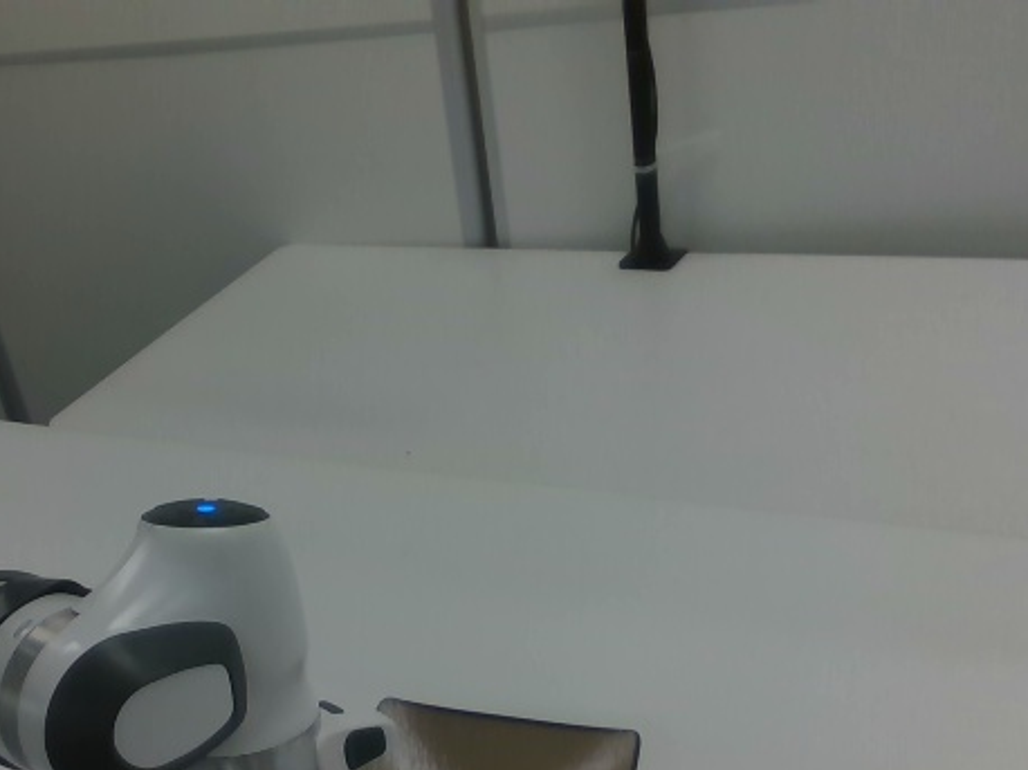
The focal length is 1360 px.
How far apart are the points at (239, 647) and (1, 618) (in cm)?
12.5
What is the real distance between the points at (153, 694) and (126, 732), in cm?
2.2
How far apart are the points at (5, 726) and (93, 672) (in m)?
0.062
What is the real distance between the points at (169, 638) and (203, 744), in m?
0.057
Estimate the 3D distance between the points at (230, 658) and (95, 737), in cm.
8.3
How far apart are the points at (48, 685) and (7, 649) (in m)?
0.045
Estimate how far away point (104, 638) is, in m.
0.666
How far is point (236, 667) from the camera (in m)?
0.708
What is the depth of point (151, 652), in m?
0.669
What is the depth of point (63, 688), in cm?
65.3
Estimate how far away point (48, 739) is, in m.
0.654
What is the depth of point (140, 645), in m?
0.670
